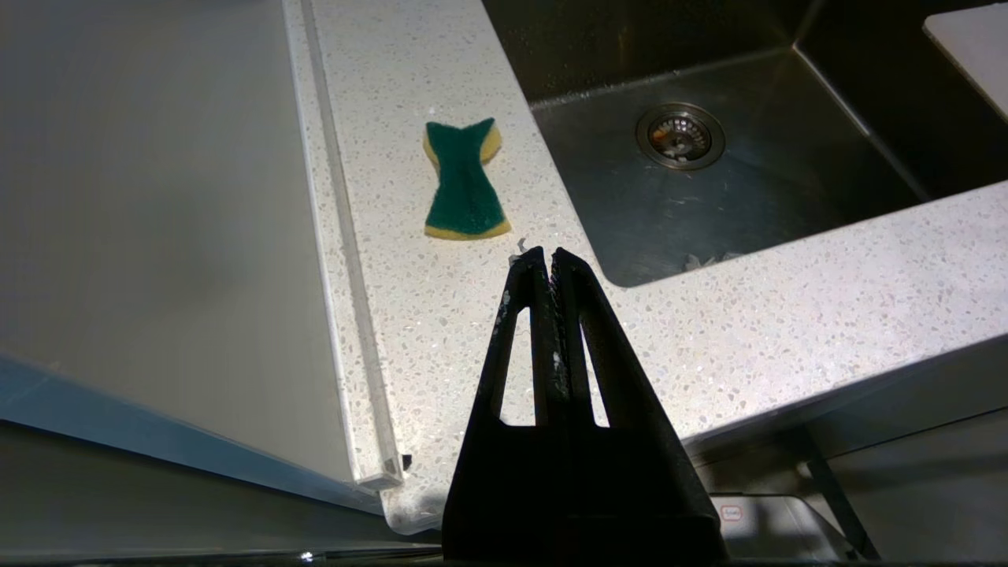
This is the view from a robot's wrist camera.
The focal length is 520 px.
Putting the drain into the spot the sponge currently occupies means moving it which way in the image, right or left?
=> Left.
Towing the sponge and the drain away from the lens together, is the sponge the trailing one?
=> Yes.
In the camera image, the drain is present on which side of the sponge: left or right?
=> Right.
